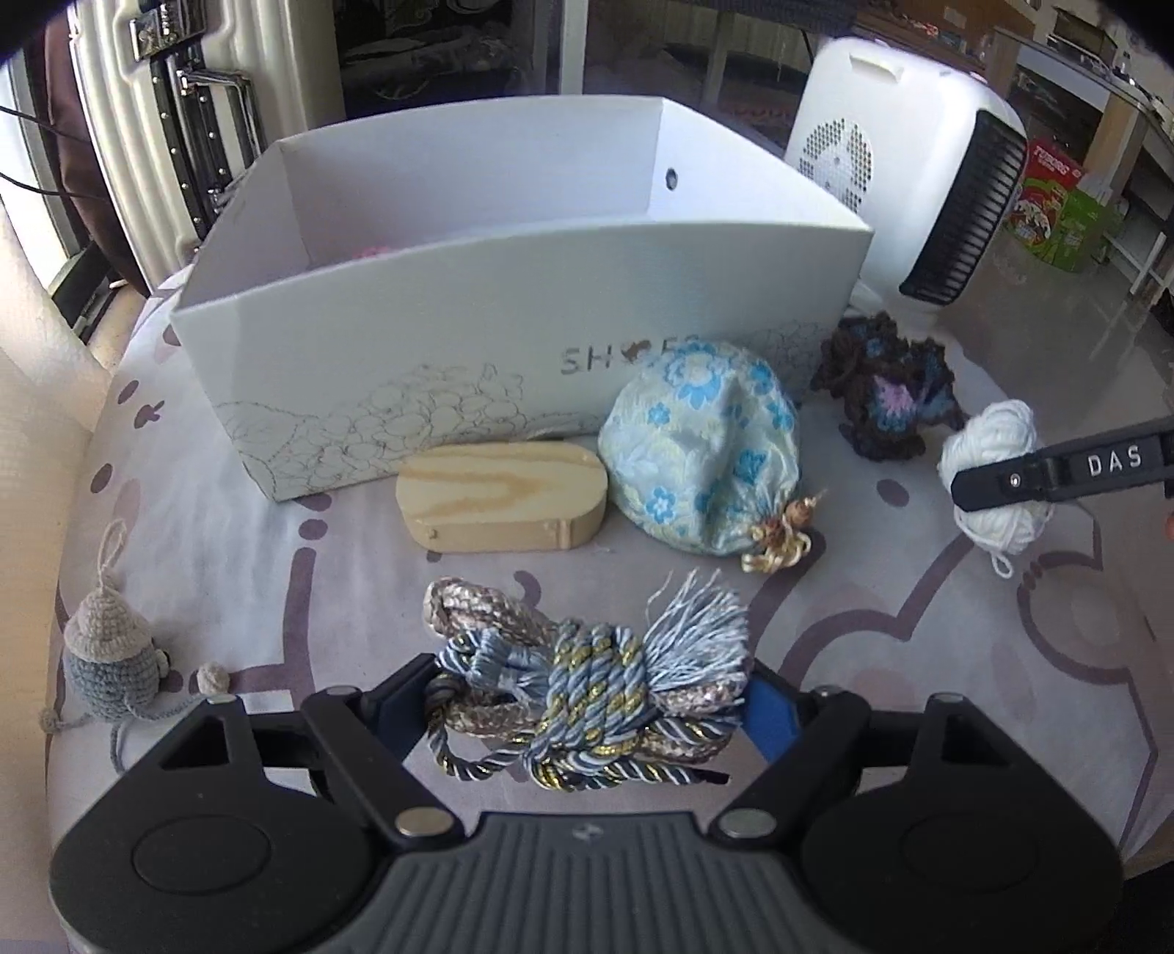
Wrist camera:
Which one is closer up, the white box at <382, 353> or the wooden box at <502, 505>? The white box sits closer.
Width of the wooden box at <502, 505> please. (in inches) 1.9 in or so.
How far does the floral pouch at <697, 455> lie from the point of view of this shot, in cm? Roughly 21.7 cm.
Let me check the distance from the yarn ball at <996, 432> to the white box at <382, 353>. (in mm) 257 mm
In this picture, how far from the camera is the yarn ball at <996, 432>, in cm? It's about 18.5 cm away.
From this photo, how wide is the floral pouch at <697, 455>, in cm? I'd put it at 8.9 cm.
